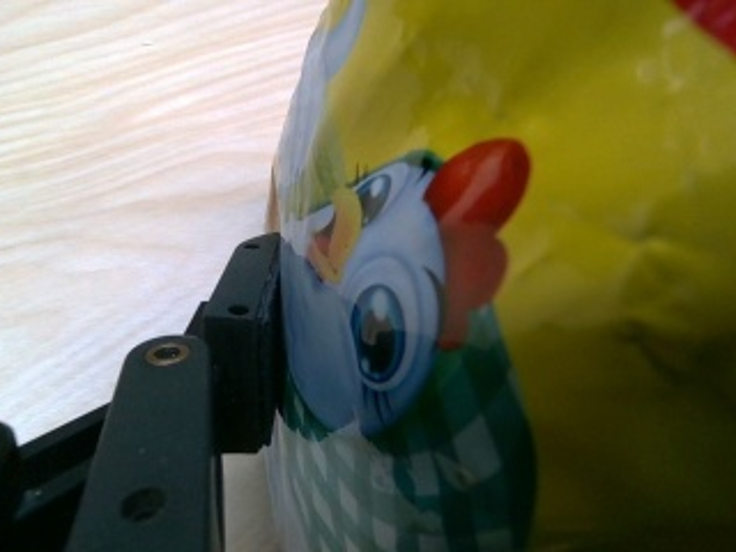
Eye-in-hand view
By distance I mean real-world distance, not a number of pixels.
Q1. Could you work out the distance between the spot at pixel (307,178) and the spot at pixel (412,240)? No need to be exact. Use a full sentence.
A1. As the crow flies, the spot at pixel (307,178) to the spot at pixel (412,240) is 3 cm.

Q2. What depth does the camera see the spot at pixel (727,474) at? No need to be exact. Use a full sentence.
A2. Along the camera's viewing axis, the spot at pixel (727,474) is 5 cm out.

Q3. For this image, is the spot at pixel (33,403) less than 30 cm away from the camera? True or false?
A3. True

